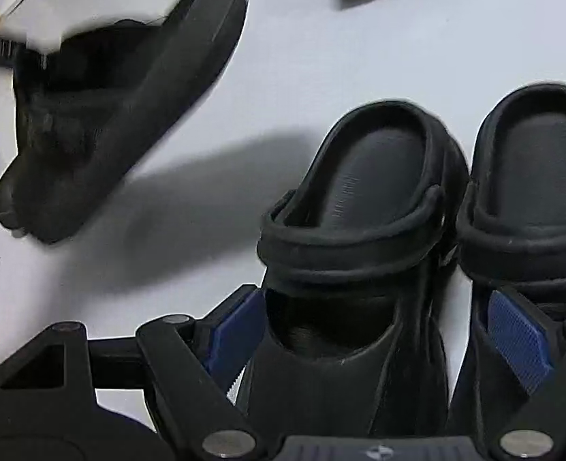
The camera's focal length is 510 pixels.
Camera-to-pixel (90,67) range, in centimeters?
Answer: The camera is 32.9 cm from pixel (90,67).
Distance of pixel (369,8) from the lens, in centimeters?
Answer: 43.8 cm, roughly.
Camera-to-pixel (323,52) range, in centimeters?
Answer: 44.0 cm or so.
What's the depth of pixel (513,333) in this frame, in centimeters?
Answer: Roughly 10.8 cm from the viewpoint.
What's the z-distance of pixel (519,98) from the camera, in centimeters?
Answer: Roughly 25.7 cm.
